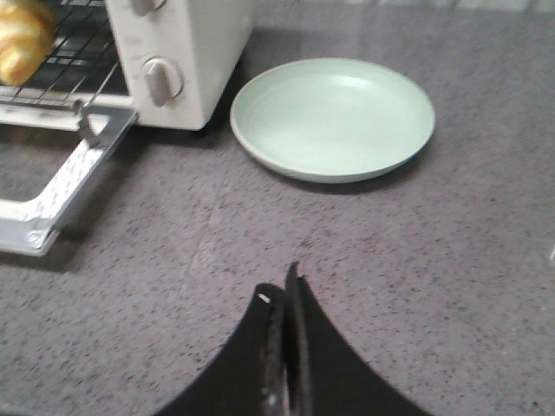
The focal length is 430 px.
**If I'm looking through this camera, how far away is pixel (131,14)? Roughly is fine. Answer in a sentence.**
It's about 33 cm away.

**Work out how far pixel (368,117) is from pixel (267,189). Roughly is fine. Tell me briefly.**
Close to 15 cm.

**Farther one, pixel (546,77) or pixel (267,189)? Answer in a sentence.**
My answer is pixel (546,77).

**i need the depth for pixel (449,83)
Roughly is fine. Tell me briefly.**
Somewhere near 51 cm.

**Along the viewing direction, how far away is pixel (359,300)? Roughly is fine. Answer in a sentence.**
I'd say 30 cm.

**Estimate depth: pixel (368,117). Roughly is fine. Tell me briefly.**
45 cm, roughly.

**How far away from the viewer does pixel (414,164) sit? Roughly is fine. Tell me briefly.**
40 cm or so.

